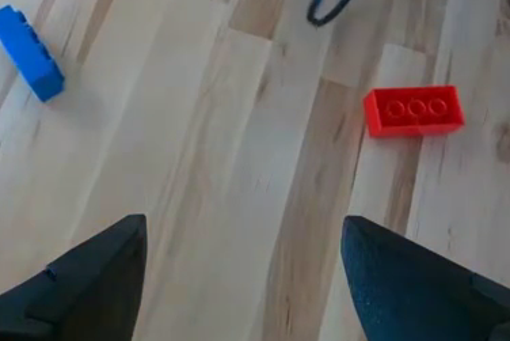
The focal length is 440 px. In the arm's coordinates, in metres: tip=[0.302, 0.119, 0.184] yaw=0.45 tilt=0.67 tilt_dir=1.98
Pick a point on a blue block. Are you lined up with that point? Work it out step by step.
Blue block: at (16, 36)
Going straight down, the gripper lands at: (219, 284)
Gap right in the image ~ -0.144 m
Gap up in the image ~ 0.166 m
Image right, in the arm's axes = (cos(yaw), sin(yaw)) = (cos(0.45), sin(0.45)) = (0.900, 0.435)
Image up, in the arm's axes = (-sin(yaw), cos(yaw)) = (-0.435, 0.900)
Move = gap right * image right + gap up * image up = -0.144 * (0.900, 0.435) + 0.166 * (-0.435, 0.900) = (-0.202, 0.087) m
Goal = tip + move = (0.302, 0.119) + (-0.202, 0.087) = (0.100, 0.206) m
Length of the move = sqrt((-0.202)**2 + 0.087**2) = 0.220 m
Lined up (within 0.02 m)? 0.220 >= 0.02, so no
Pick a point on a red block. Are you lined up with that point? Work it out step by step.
Red block: at (408, 112)
Going straight down, the gripper lands at: (219, 284)
Gap right in the image ~ 0.137 m
Gap up in the image ~ 0.118 m
Image right, in the arm's axes = (cos(yaw), sin(yaw)) = (cos(0.45), sin(0.45)) = (0.900, 0.435)
Image up, in the arm's axes = (-sin(yaw), cos(yaw)) = (-0.435, 0.900)
Move = gap right * image right + gap up * image up = 0.137 * (0.900, 0.435) + 0.118 * (-0.435, 0.900) = (0.072, 0.166) m
Goal = tip + move = (0.302, 0.119) + (0.072, 0.166) = (0.374, 0.285) m
Length of the move = sqrt(0.072**2 + 0.166**2) = 0.181 m
Lined up (within 0.02 m)? 0.181 >= 0.02, so no
